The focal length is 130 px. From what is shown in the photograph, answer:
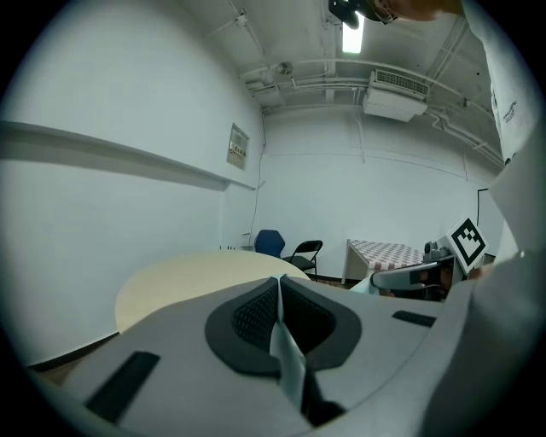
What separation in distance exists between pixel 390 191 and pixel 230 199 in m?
2.41

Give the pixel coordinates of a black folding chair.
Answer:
(306, 252)

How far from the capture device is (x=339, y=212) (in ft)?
6.11

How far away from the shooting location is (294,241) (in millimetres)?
2096

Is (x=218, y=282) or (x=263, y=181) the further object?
(x=263, y=181)

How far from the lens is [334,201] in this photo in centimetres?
187.9

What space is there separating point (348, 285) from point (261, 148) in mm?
2770

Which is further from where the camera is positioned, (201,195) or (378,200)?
(378,200)

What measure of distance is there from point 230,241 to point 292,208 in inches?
42.80

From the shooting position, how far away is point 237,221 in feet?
6.14

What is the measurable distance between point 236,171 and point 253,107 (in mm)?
1198

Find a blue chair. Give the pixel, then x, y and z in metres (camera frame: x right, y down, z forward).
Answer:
(270, 242), at (-0.057, 0.369, 1.756)

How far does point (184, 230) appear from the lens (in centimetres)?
113.0

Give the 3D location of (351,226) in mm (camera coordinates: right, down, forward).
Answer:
(1201, 161, 1813)

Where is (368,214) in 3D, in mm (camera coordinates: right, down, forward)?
(1459, -24, 1725)

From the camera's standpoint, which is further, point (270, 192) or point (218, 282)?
point (270, 192)

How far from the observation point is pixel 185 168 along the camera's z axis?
3.446 feet

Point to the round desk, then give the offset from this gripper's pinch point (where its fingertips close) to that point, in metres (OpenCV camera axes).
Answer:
(184, 276), offset (-0.481, 0.264, 0.456)

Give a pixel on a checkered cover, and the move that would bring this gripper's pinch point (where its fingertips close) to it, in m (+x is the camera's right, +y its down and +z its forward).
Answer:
(388,250), offset (1.406, 0.372, 1.147)

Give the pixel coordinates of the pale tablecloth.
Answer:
(286, 359)

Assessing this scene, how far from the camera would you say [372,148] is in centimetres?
163.7

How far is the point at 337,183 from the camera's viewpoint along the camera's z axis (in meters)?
1.85
